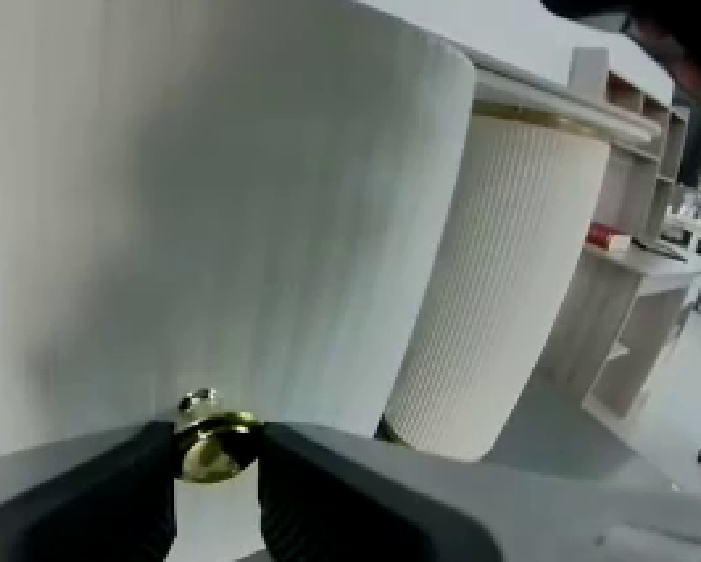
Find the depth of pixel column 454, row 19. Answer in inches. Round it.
Depth: 37 inches.
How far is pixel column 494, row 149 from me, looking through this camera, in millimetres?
The depth is 675 millimetres.
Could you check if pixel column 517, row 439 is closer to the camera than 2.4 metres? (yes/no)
yes
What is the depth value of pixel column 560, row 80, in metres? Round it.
Close to 1.23 metres.
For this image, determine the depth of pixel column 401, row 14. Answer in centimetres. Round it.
I'd estimate 86 centimetres.
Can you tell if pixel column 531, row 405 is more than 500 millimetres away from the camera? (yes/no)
yes
